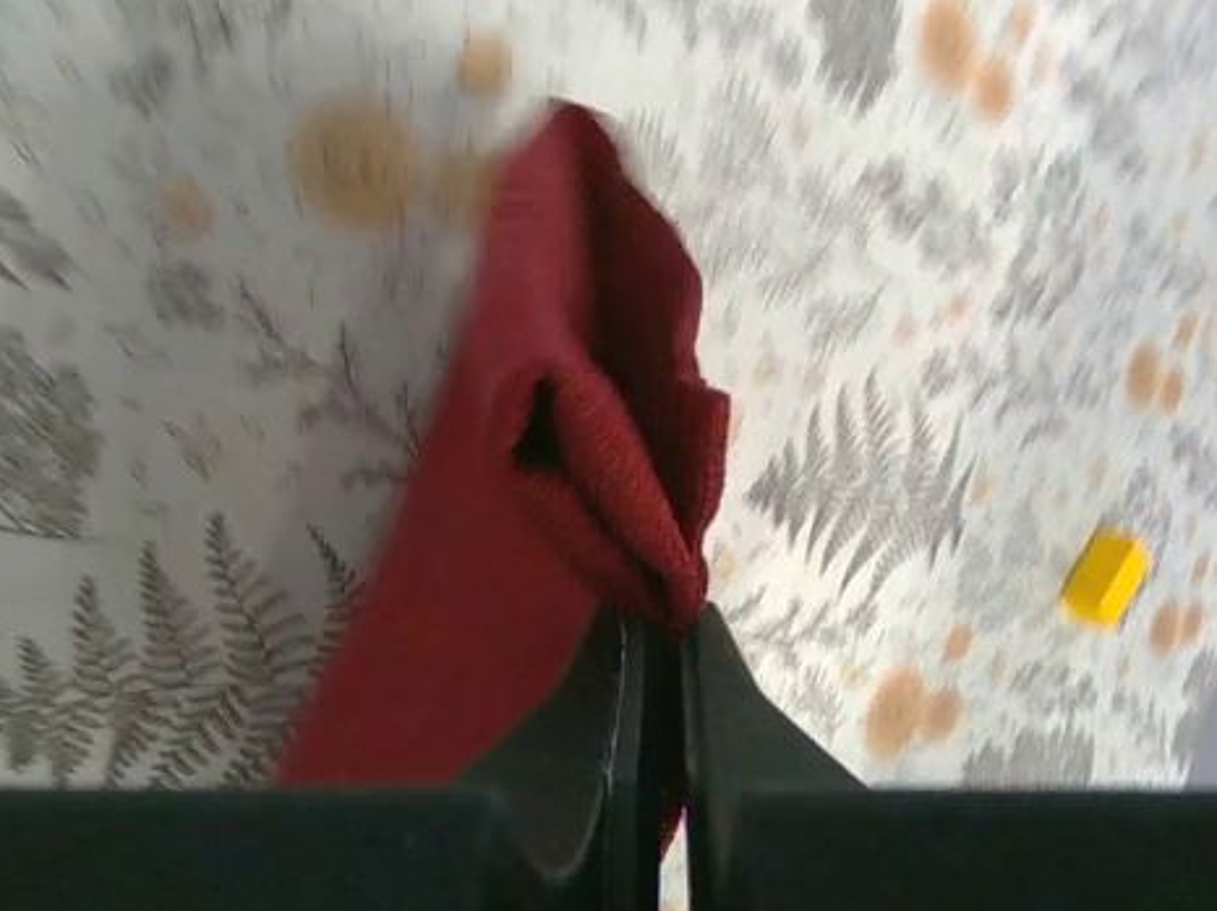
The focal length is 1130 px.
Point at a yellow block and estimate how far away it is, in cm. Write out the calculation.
Pixel: (1113, 562)
Edge pixels: (1083, 620), (1128, 538)
Size in pixels = √((1128 - 1083)² + (620 - 538)²) = 94 px
Physical size ≈ 5.5 cm
Distance from the camera = focal length × physical size / size in pixels = 1130 × 5.5 / 94 = 66.1 cm
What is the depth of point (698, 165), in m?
0.414
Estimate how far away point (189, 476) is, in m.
0.313
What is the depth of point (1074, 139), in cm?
57.3
